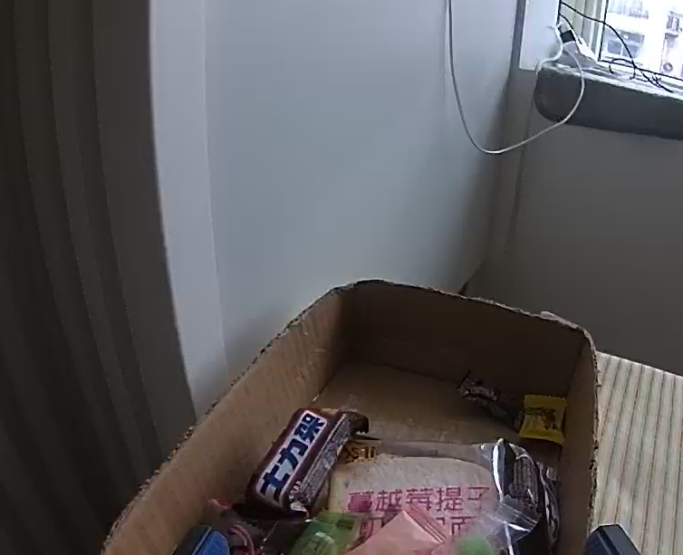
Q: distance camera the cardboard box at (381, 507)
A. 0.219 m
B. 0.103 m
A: A. 0.219 m
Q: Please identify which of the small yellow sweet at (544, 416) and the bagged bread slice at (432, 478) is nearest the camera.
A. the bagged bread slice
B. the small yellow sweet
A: A. the bagged bread slice
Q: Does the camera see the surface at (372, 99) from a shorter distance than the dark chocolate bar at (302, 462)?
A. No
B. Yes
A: A. No
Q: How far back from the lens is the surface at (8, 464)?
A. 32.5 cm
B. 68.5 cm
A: A. 32.5 cm
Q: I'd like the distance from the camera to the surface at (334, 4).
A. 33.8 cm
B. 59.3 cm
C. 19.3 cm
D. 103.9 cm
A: A. 33.8 cm
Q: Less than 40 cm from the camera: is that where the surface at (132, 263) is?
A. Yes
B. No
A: A. Yes
